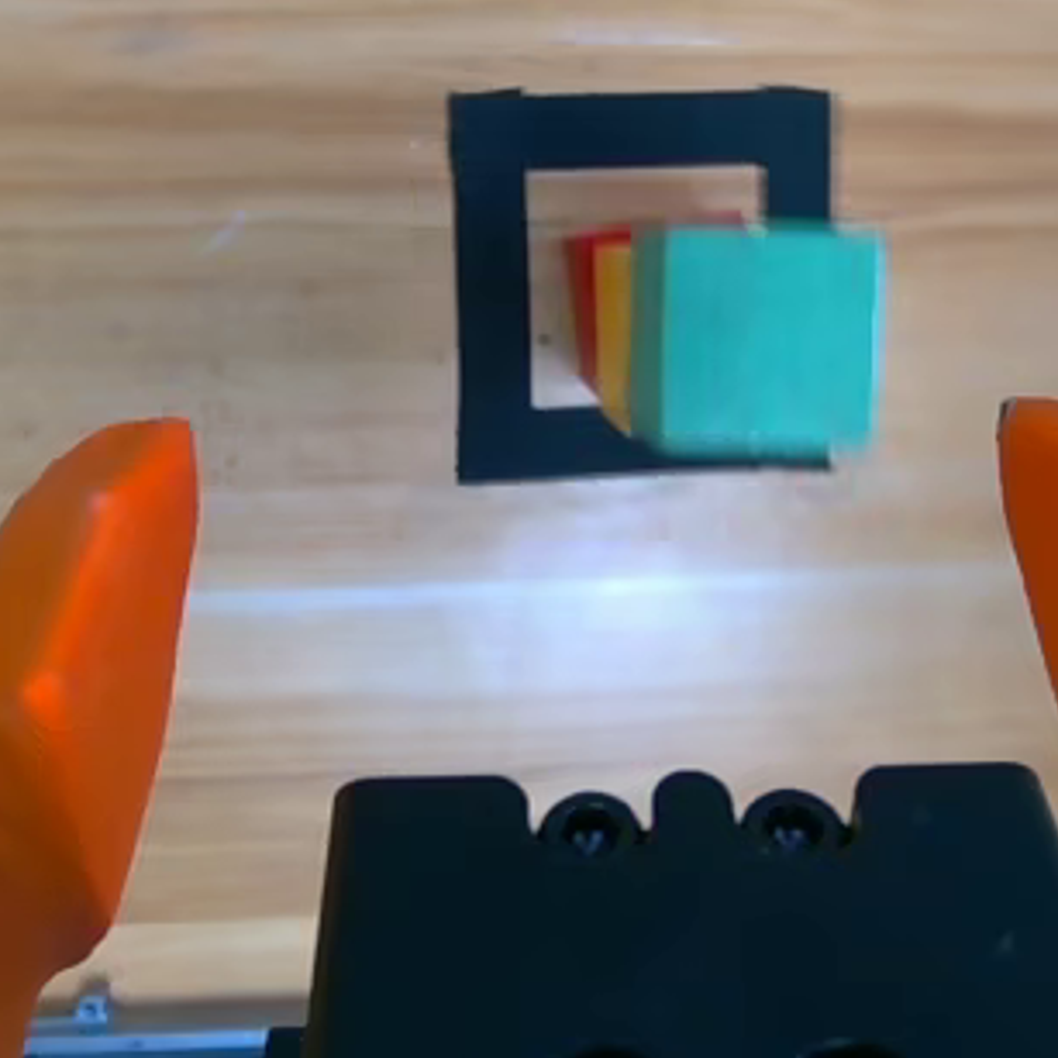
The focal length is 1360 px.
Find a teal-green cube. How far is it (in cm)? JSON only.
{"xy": [763, 322], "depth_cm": 24.5}
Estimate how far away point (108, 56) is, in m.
0.35
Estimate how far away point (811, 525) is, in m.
0.37
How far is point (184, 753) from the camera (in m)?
0.37
